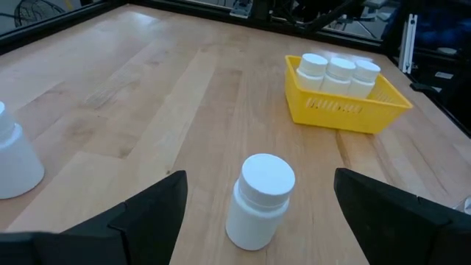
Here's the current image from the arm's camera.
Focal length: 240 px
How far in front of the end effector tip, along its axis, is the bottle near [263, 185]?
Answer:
3.2 cm.
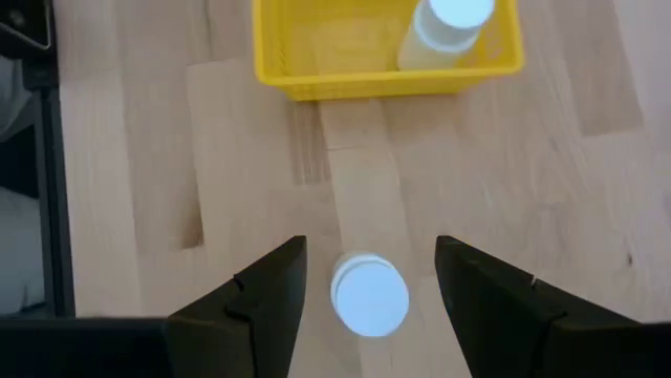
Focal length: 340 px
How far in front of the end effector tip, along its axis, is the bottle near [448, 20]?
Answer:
10.7 cm.
